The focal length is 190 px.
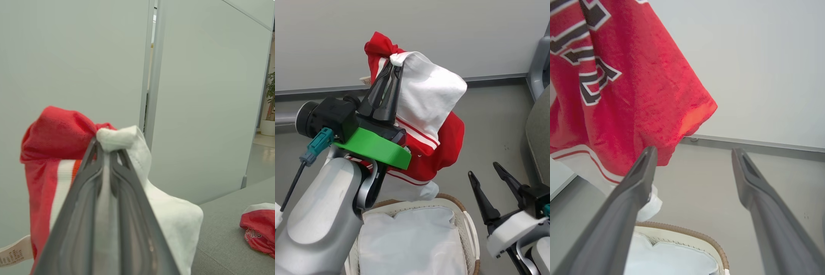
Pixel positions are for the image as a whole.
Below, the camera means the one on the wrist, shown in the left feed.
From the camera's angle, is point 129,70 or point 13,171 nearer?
point 13,171

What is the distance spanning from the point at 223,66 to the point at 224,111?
23.9 centimetres

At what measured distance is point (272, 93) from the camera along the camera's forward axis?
4.39 meters

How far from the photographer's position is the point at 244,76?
1141 mm

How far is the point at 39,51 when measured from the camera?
0.47m

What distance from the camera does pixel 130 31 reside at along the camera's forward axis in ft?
2.14

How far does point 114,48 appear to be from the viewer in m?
0.63

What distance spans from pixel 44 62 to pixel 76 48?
111 mm

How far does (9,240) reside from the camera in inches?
20.71

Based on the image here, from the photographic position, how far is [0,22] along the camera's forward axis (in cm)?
38.9

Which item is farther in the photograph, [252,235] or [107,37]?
[107,37]

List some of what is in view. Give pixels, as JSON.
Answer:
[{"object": "care label", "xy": [10, 254]}]

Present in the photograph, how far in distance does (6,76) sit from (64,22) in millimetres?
229

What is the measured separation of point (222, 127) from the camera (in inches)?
44.61

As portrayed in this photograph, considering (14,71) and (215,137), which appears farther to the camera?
(215,137)

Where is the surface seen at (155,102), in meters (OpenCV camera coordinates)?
(0.074, -0.149, 0.803)

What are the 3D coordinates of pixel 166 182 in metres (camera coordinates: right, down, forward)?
(0.137, 0.218, 0.957)

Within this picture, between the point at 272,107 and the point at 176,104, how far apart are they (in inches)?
180.72
